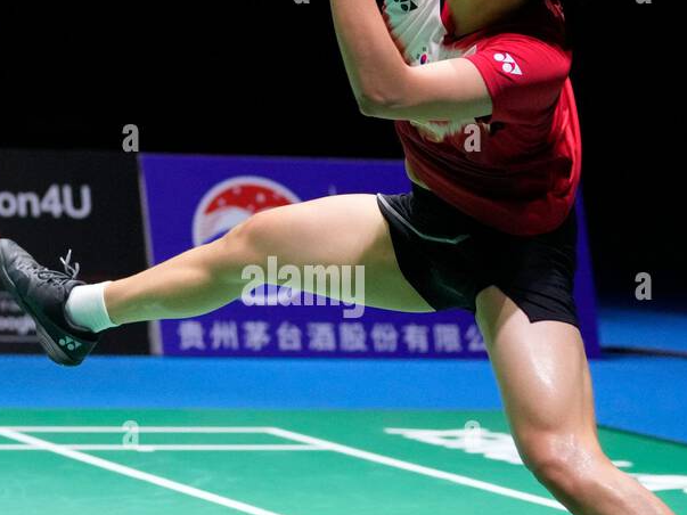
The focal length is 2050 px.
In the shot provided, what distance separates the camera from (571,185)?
4.81m

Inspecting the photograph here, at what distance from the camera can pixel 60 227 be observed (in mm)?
11081

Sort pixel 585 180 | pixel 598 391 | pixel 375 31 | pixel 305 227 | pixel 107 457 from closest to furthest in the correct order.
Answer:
pixel 375 31
pixel 305 227
pixel 107 457
pixel 598 391
pixel 585 180

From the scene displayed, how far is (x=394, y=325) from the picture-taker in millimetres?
11705

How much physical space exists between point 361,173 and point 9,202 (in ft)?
6.41

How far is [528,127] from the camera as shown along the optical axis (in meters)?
4.51

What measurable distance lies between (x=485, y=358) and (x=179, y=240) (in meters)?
1.93

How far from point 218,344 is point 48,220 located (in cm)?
122

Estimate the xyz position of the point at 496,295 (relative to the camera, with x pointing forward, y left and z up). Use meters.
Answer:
(4.70, -0.35, -0.09)

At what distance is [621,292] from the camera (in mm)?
16738

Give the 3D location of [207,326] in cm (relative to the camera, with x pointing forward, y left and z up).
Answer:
(1154, 77, -39)

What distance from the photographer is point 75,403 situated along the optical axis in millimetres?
9613

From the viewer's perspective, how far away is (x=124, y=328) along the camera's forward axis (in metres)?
11.5

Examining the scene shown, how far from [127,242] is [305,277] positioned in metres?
6.02

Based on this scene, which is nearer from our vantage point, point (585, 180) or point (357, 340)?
point (357, 340)

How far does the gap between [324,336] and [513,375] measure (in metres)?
7.10

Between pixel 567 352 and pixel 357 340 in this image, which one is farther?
pixel 357 340

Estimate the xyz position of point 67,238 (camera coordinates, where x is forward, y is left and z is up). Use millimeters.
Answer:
(11056, 1492, 102)

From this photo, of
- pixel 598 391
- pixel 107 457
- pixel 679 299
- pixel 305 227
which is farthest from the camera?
pixel 679 299

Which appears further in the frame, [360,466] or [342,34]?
[360,466]

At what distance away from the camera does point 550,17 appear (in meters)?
4.56

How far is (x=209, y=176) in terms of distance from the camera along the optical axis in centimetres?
1130

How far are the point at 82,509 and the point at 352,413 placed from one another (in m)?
2.79
